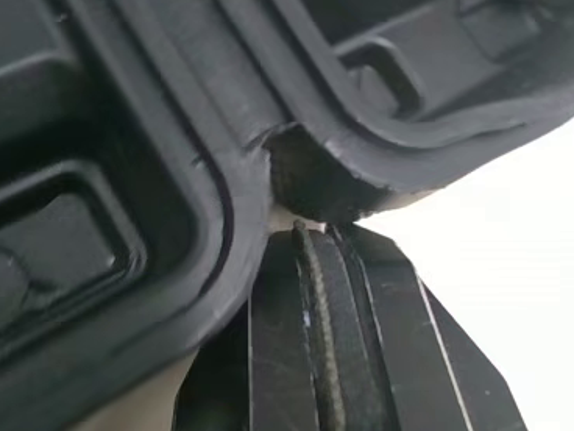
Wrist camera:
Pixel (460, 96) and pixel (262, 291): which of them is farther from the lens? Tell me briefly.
Pixel (460, 96) is more distant.
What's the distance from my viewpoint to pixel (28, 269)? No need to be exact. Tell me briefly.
Roughly 0.07 m.
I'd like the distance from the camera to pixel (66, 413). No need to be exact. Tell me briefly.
I'd say 0.06 m.
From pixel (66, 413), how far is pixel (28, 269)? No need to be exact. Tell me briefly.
About 0.02 m apart.
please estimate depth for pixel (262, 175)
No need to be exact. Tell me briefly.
Its depth is about 0.07 m.
